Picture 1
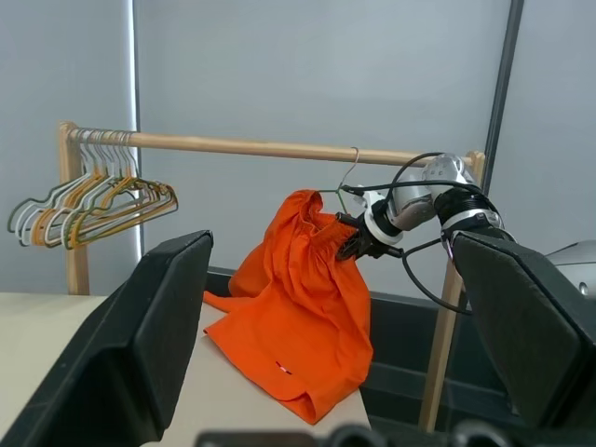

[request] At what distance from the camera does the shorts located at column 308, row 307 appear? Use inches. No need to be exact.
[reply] 25
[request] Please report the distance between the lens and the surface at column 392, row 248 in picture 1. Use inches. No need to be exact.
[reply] 22
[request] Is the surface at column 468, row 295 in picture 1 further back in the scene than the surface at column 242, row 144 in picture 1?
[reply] no
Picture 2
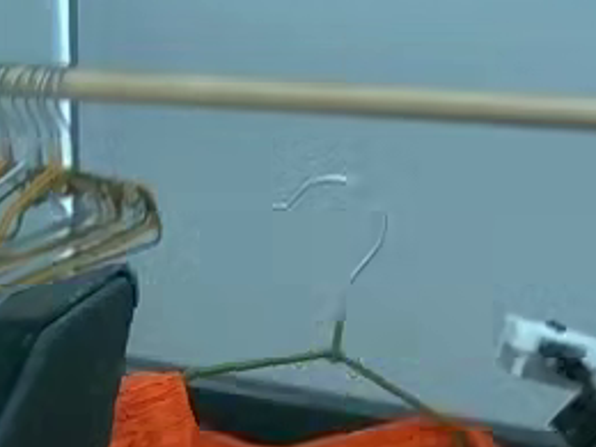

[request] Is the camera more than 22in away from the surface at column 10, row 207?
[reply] yes
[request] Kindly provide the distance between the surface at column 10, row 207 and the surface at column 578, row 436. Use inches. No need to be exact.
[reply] 20
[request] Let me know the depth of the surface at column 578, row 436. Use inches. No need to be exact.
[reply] 17
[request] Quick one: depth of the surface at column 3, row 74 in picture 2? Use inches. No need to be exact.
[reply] 31
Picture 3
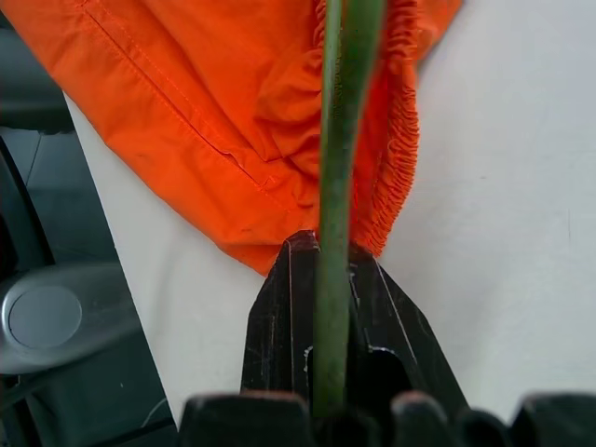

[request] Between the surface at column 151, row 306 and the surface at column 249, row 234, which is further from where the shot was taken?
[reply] surface at column 151, row 306
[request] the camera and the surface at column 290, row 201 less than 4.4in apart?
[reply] no
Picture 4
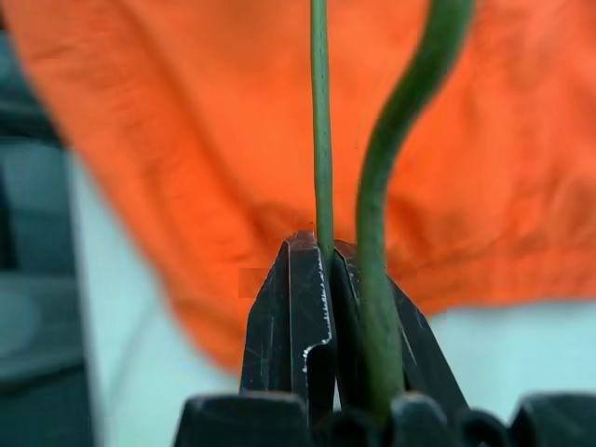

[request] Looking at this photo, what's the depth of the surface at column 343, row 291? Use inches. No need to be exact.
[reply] 3
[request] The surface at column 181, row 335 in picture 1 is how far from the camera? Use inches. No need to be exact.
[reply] 3
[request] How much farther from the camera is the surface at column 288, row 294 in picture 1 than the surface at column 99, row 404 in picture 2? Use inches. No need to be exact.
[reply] 22
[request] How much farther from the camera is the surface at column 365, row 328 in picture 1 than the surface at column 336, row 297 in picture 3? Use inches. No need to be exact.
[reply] 20
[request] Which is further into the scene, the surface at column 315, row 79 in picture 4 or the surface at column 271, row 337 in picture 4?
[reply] surface at column 315, row 79 in picture 4
